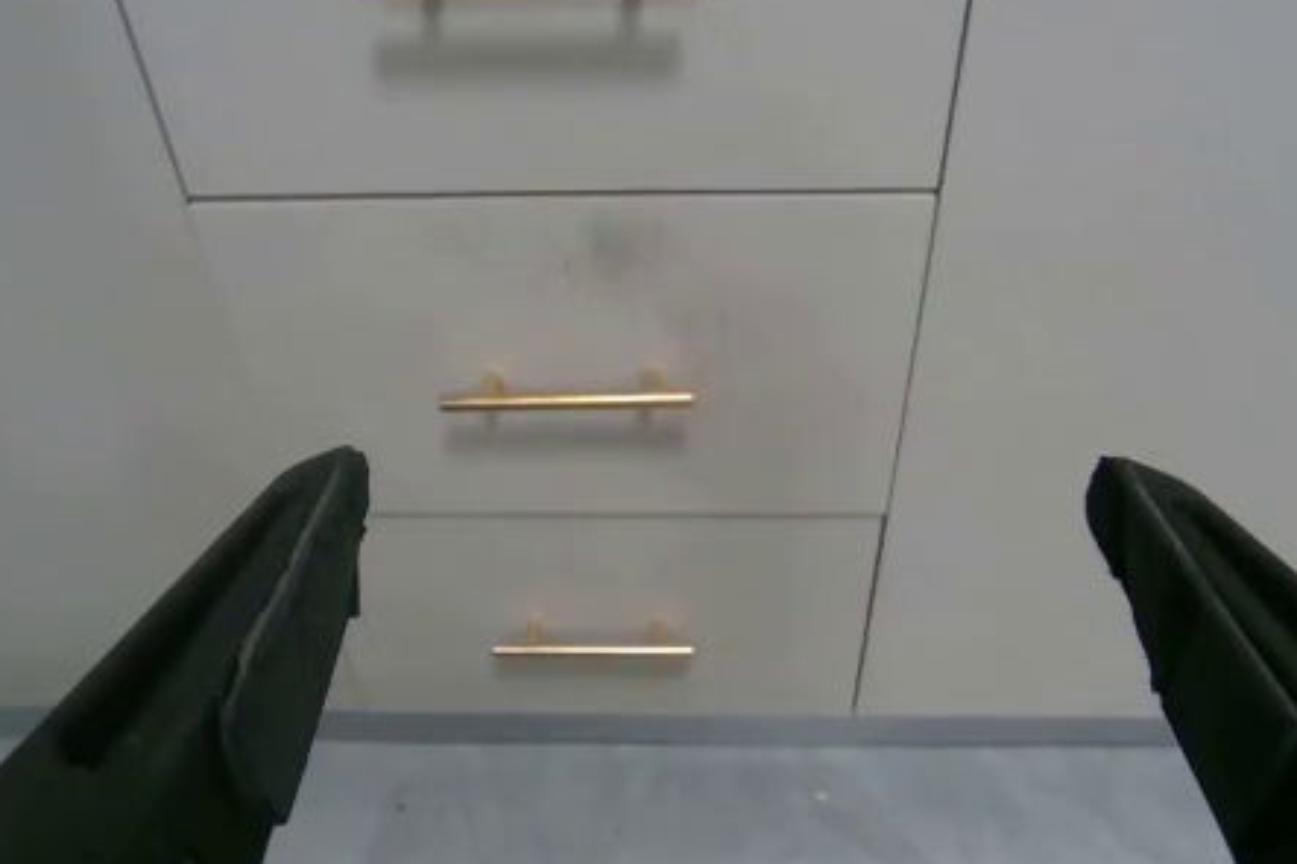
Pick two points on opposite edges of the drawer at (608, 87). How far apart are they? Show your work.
True span ≈ 41.3 cm
Opposite edges: (153, 87), (952, 87)
Span in the image = 952 - 153 = 799 px
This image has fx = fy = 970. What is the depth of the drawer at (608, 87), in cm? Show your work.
Depth = focal length × true span / span in the image = 970 × 41.3 / 799 = 50.1 cm
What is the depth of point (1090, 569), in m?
0.73
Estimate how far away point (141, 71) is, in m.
0.49
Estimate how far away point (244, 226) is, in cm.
54.5
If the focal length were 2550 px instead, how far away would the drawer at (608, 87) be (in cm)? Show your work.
Depth = focal length × true span / span in the image = 2550 × 41.3 / 799 = 131.8 cm
